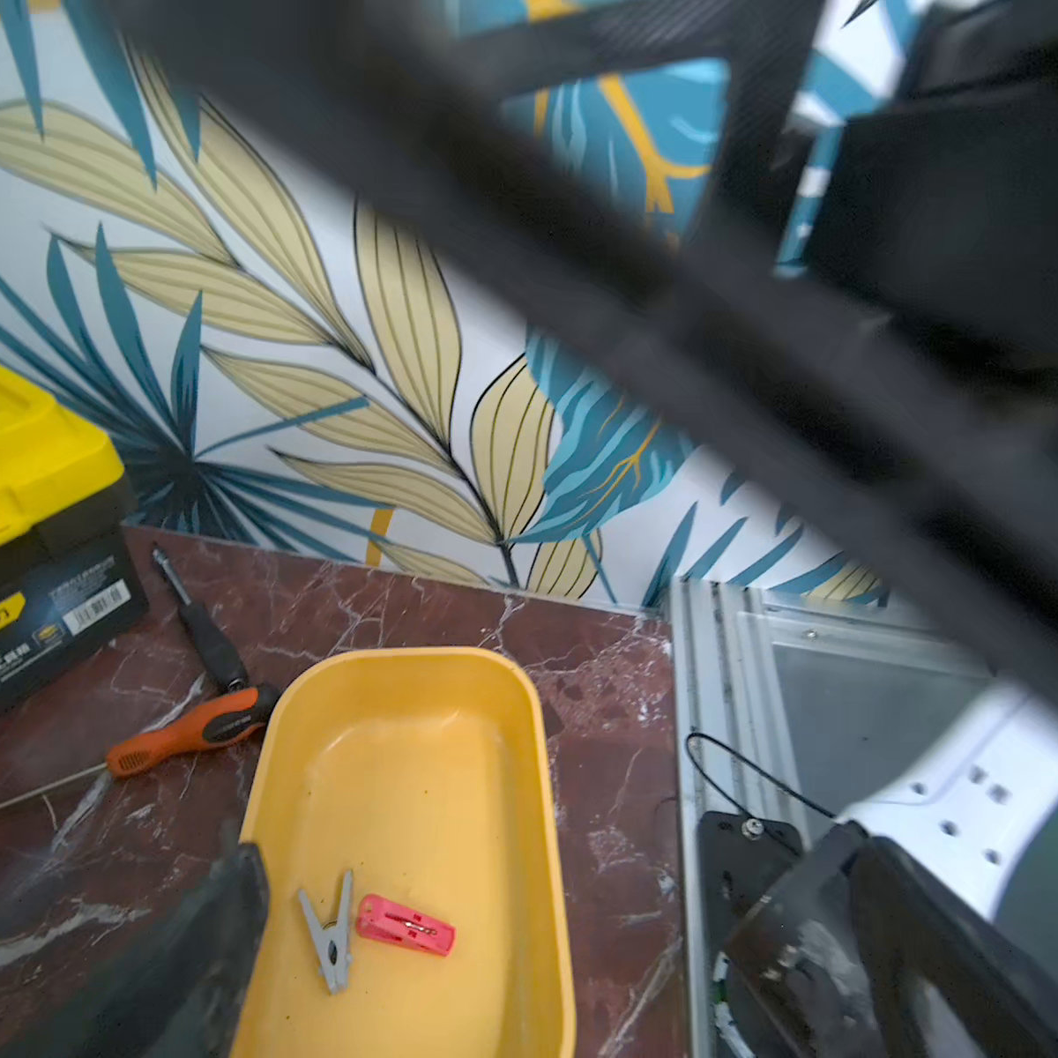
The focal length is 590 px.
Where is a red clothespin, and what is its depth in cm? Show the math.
Location: (394, 923)
Edges: (358, 911), (451, 947)
Span in pixels = √((451 - 358)² + (947 - 911)²) = 100 px
Physical span ≈ 5.6 cm
Distance from the camera = focal length · physical span / span in pixels = 590 · 5.6 / 100 = 33.0 cm
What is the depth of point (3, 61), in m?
0.367
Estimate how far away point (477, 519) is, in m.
0.559
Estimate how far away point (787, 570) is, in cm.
56.6
